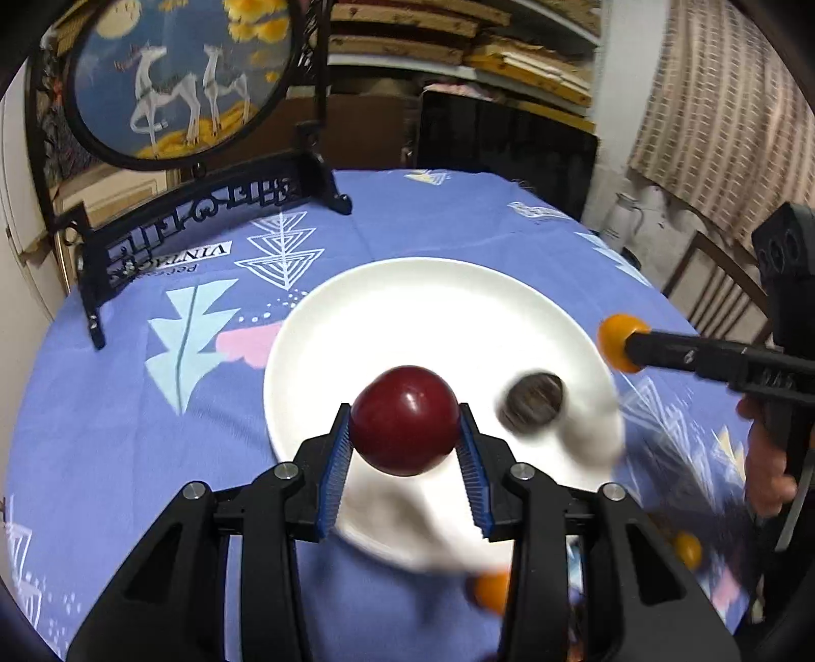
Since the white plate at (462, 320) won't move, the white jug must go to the left in the image to meet it.
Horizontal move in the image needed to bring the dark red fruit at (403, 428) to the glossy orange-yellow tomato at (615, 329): right.
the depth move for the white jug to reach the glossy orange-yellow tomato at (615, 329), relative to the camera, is closer
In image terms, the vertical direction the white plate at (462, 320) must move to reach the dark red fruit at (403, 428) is down.
